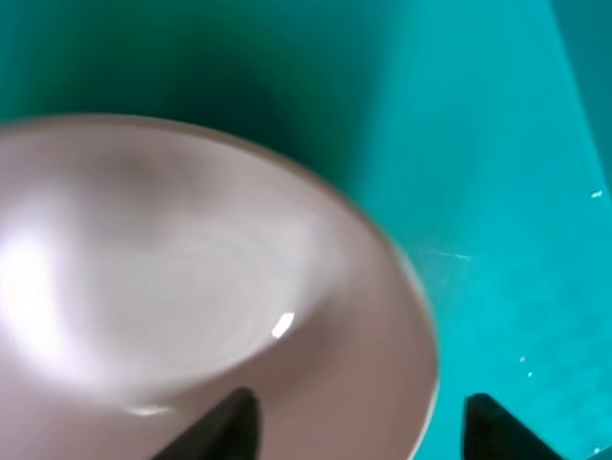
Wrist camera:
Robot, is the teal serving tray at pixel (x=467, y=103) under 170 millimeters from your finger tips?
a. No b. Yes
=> b. Yes
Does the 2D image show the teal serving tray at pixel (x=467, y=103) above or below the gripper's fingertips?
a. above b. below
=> a. above
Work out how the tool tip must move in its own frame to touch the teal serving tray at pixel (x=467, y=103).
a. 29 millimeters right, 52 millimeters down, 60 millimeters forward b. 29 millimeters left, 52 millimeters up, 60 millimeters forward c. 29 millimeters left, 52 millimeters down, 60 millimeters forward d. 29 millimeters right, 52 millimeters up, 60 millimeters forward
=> d. 29 millimeters right, 52 millimeters up, 60 millimeters forward
